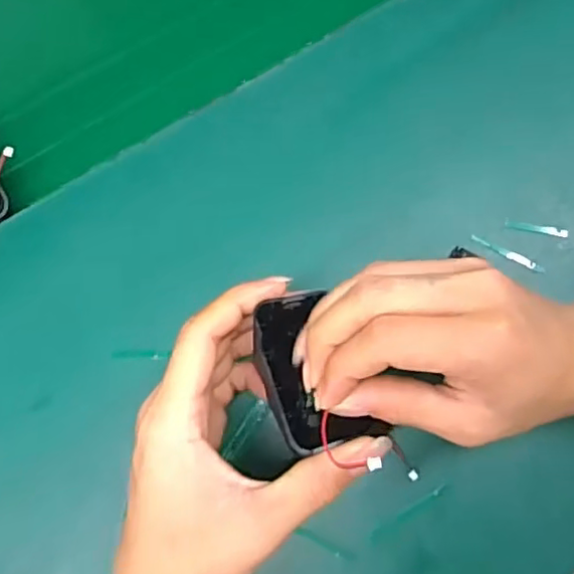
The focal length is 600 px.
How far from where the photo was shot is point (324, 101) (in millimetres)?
393

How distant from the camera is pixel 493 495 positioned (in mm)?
350

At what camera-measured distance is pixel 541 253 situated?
14.10 inches

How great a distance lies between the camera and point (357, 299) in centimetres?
25.0

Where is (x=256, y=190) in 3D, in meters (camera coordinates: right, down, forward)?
(-0.019, -0.065, 0.397)

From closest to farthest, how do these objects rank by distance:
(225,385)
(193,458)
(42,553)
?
1. (193,458)
2. (225,385)
3. (42,553)

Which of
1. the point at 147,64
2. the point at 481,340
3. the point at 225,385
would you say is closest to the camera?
the point at 481,340

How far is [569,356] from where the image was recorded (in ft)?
0.829

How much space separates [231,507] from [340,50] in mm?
282

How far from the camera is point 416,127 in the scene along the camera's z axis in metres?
0.386

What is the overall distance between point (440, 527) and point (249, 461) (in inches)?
4.33

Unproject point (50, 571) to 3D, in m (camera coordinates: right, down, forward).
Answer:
(-0.119, 0.143, 0.375)

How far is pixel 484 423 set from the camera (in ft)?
0.843

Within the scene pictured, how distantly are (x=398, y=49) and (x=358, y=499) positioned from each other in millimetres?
279

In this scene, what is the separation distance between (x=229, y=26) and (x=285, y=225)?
0.165 meters

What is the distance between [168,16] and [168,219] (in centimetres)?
16.7

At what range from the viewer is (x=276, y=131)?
0.398 metres

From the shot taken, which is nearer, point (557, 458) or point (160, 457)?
point (160, 457)

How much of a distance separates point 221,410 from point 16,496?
131mm

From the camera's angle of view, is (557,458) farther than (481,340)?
Yes

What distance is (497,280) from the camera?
0.238 m

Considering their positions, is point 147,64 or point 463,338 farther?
point 147,64

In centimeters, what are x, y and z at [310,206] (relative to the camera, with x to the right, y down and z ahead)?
(1.6, -5.4, 39.1)
